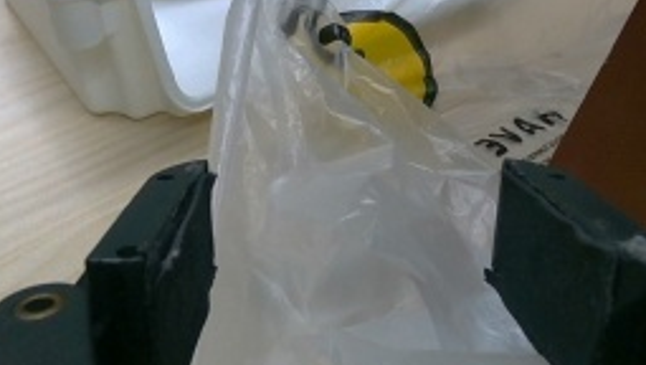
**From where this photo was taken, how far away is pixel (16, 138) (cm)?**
Roughly 25.0 centimeters from the viewpoint.

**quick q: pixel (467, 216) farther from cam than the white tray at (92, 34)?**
No.

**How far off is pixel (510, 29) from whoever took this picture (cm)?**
30.3 centimeters from the camera.

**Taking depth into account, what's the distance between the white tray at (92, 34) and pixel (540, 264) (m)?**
Close to 0.187 meters.

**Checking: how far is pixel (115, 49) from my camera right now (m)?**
Estimated at 0.222 meters.

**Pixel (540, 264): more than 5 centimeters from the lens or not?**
Yes.

